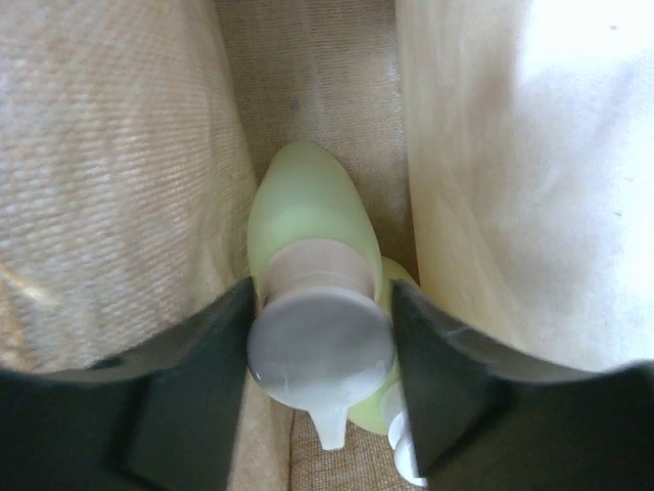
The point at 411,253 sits 31.2 cm from the camera.
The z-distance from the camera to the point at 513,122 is 12.9 cm.
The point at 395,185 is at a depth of 29.7 cm.
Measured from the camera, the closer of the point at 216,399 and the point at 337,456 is the point at 216,399.
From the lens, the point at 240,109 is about 27.5 cm away.
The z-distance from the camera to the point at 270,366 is 12.1 cm.
